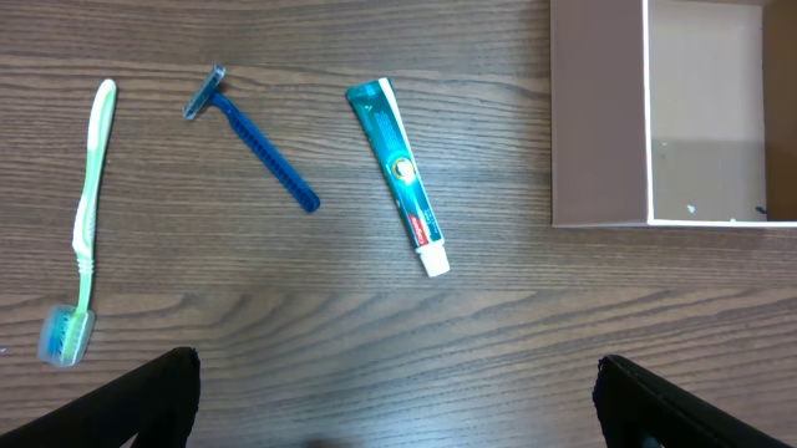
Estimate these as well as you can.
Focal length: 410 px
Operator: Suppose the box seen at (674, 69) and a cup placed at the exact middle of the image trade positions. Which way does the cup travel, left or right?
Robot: right
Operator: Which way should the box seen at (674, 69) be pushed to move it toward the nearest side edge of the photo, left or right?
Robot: right
